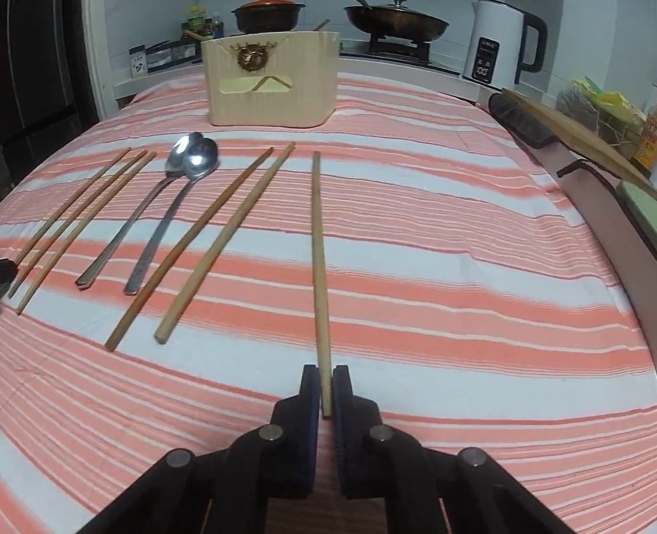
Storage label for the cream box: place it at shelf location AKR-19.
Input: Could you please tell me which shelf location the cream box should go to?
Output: AKR-19
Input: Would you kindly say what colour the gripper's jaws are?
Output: Black
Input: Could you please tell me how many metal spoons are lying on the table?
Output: Two spoons
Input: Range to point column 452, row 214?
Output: About 21.9 cm.
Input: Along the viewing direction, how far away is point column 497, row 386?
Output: About 12.1 cm.
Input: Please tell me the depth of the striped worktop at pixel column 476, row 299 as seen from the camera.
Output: About 16.0 cm.
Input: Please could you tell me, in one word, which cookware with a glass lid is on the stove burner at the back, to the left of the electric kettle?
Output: Pan
